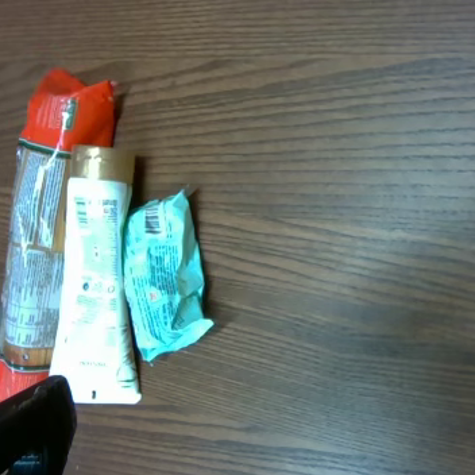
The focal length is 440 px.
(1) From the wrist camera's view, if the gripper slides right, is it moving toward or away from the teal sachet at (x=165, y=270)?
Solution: Away from
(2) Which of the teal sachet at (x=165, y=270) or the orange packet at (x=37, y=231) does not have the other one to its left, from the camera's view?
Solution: The orange packet
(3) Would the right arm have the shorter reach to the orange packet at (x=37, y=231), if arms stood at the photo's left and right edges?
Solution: No
